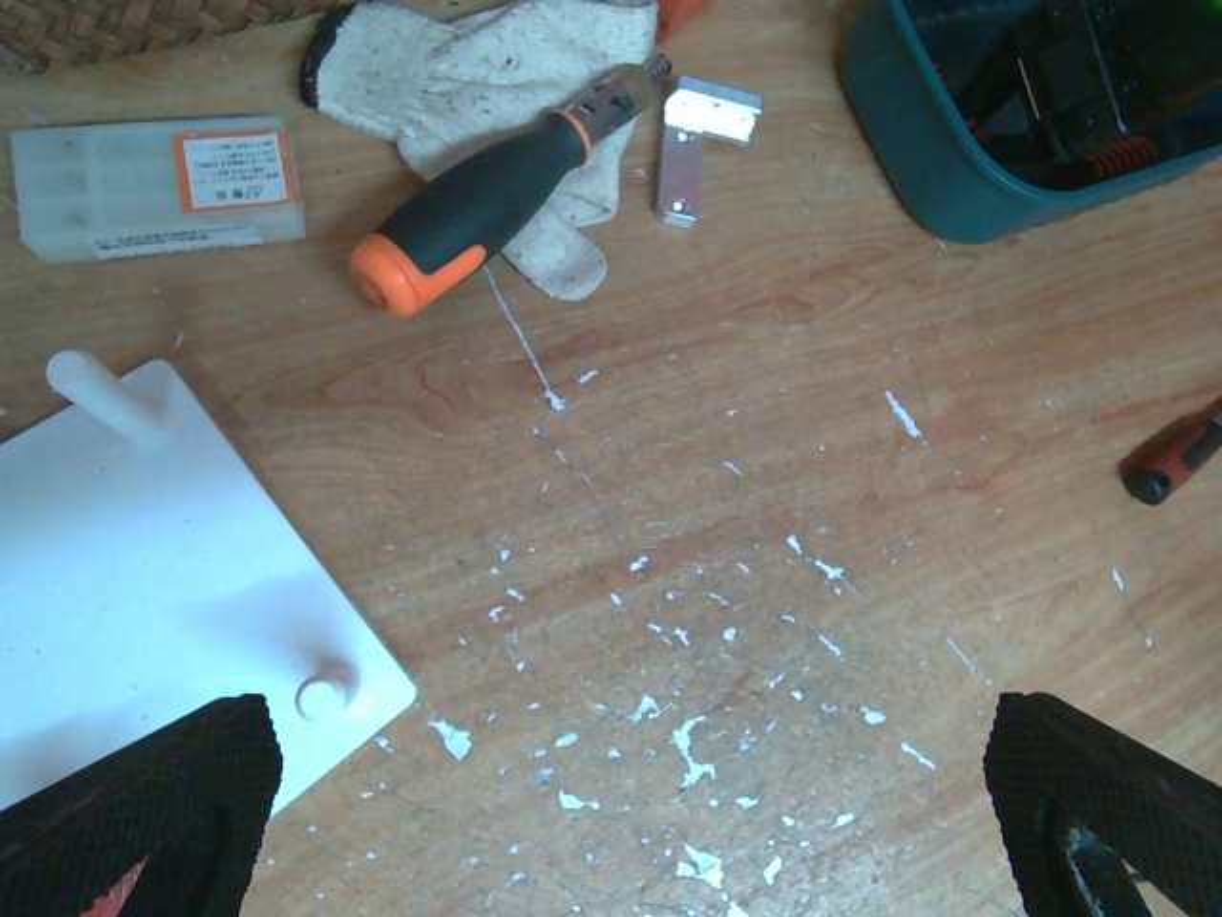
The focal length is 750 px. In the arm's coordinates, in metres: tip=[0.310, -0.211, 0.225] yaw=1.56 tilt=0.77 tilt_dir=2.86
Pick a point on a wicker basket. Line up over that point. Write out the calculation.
Wicker basket: pixel (86, 33)
Going straight down, the gripper lands at: (496, 703)
Error right in the picture: about -0.174 m
Error up in the picture: about 0.250 m
Picture right, in the arm's axes = (cos(yaw), sin(yaw)) = (cos(1.56), sin(1.56)) = (0.011, 1.000)
Picture up, in the arm's axes = (-sin(yaw), cos(yaw)) = (-1.000, 0.011)
Move = error right * picture right + error up * picture up = -0.174 * (0.011, 1.000) + 0.250 * (-1.000, 0.011) = (-0.252, -0.171) m
Goal = tip + move = (0.310, -0.211) + (-0.252, -0.171) = (0.058, -0.382) m
Length of the move = sqrt((-0.252)^2 + (-0.171)^2) = 0.305 m
Lined up to begin with (within 0.02 m)? 0.305 >= 0.02, so no
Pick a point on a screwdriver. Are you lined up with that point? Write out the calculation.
Screwdriver: pixel (478, 205)
Going straight down, the gripper lands at: (496, 703)
Error right in the picture: about -0.020 m
Error up in the picture: about 0.189 m
Picture right, in the arm's axes = (cos(yaw), sin(yaw)) = (cos(1.56), sin(1.56)) = (0.011, 1.000)
Picture up, in the arm's axes = (-sin(yaw), cos(yaw)) = (-1.000, 0.011)
Move = error right * picture right + error up * picture up = -0.020 * (0.011, 1.000) + 0.189 * (-1.000, 0.011) = (-0.189, -0.018) m
Goal = tip + move = (0.310, -0.211) + (-0.189, -0.018) = (0.121, -0.229) m
Length of the move = sqrt((-0.189)^2 + (-0.018)^2) = 0.190 m
Lined up (within 0.02 m)? 0.190 >= 0.02, so no
